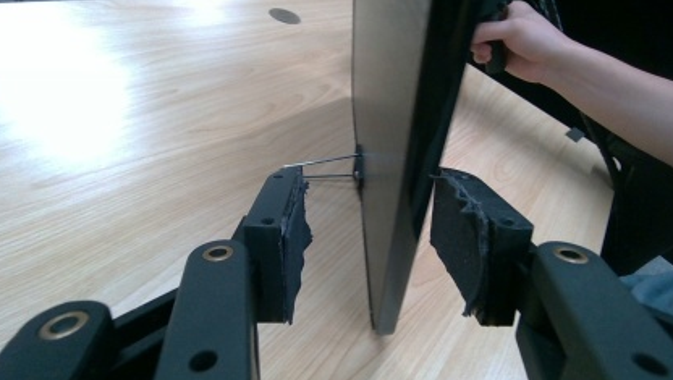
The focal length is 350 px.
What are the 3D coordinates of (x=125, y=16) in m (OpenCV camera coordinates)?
(-0.242, -0.198, 0.398)

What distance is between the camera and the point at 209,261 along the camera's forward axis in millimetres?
69

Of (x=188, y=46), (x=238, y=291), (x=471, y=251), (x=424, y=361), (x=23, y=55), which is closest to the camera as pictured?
(x=238, y=291)

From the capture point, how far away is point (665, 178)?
40.2 cm

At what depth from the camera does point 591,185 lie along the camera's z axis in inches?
18.69

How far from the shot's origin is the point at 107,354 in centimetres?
5.7

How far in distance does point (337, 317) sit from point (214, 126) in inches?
7.96

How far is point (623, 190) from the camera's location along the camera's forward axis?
45.3 centimetres

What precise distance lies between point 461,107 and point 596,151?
0.779 ft

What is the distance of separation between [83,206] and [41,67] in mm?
166

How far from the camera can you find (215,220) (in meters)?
0.257

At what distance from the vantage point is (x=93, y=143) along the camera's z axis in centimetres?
26.9

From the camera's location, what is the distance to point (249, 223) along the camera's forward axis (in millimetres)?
78

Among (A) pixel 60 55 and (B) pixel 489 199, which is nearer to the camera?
(B) pixel 489 199

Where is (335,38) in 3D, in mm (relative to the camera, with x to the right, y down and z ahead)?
(-2, -230, 531)

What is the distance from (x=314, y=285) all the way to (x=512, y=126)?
0.412m

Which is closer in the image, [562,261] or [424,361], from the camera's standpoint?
[562,261]

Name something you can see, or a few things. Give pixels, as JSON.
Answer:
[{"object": "thin wire stand", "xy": [343, 159]}]
